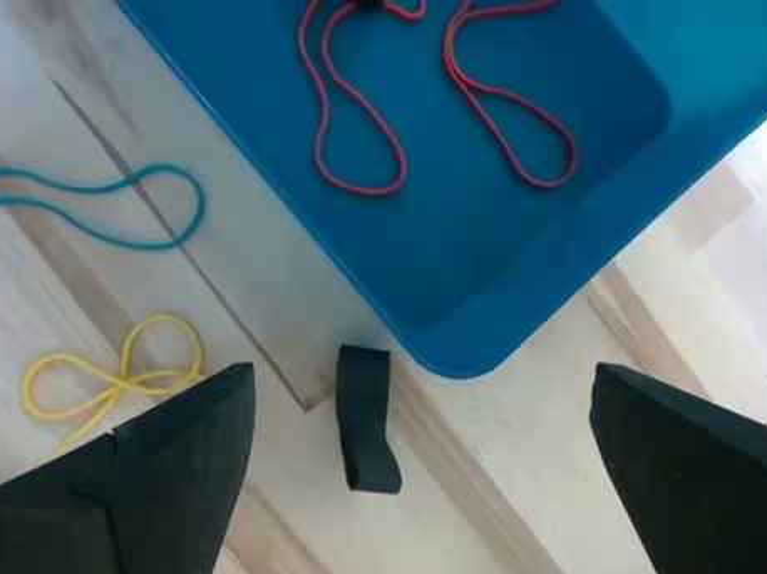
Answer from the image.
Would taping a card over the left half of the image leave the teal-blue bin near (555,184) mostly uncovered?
yes
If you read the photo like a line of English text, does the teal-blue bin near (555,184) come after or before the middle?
after
